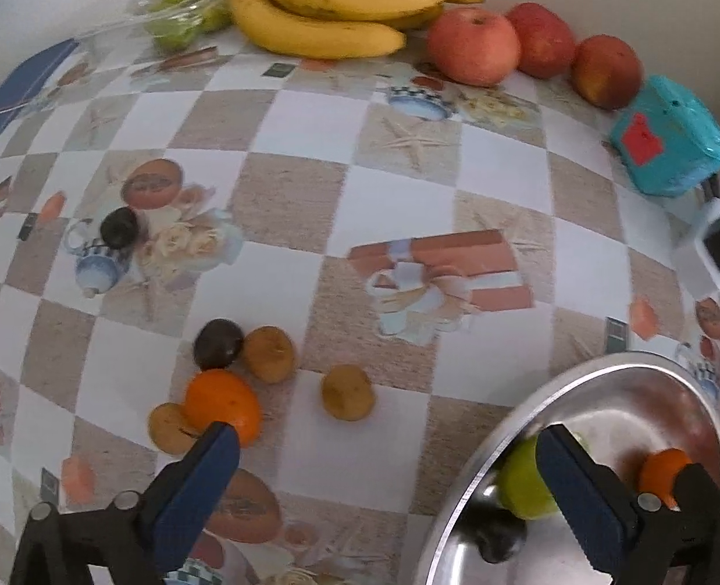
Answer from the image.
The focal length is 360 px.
1. Please tell me the depth of the point at (x=565, y=313) as seen from the camera. No need to be exact.
7 inches
2. what is distance of the point at (x=167, y=175) to the camera
No need to be exact.
8 inches
3. what is distance of the point at (x=501, y=154) to the camera
No need to be exact.
9 inches
4. From where this photo was taken, how far away is the point at (x=518, y=158)? No need to be exact.
9 inches
